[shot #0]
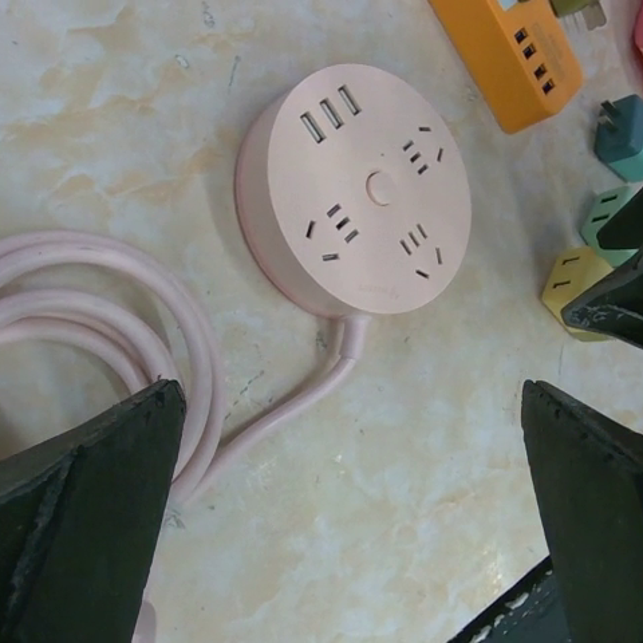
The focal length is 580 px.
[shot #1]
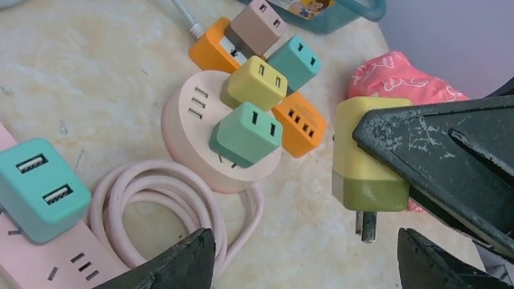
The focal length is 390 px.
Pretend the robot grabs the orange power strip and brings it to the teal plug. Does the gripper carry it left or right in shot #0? right
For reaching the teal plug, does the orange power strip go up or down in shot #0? down
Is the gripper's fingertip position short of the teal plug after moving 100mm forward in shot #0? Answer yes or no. Yes
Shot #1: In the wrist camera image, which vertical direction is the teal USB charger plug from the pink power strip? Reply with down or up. up
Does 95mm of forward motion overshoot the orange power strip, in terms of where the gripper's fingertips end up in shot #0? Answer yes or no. No
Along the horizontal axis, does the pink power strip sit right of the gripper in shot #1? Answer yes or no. No
